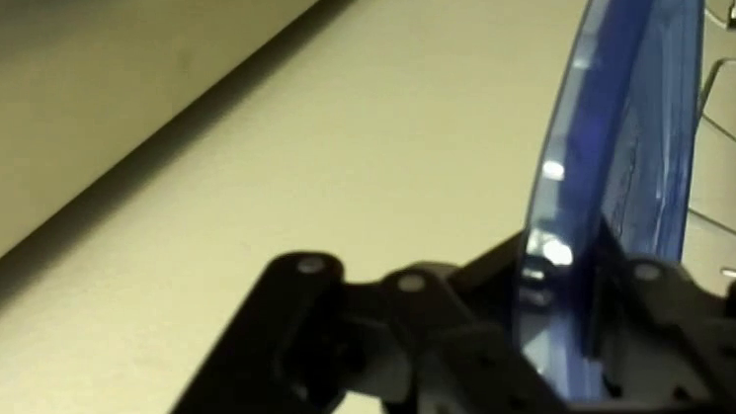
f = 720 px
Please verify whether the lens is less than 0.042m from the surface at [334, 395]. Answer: nope
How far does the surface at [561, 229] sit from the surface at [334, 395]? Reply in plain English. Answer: 0.059m or so.
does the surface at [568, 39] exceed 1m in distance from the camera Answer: nope
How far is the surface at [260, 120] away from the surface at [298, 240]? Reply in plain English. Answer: Roughly 0.204m in a straight line.
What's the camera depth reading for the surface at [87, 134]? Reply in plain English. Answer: Depth: 0.645m.
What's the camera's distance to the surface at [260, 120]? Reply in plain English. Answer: The camera is 0.773m from the surface at [260, 120].
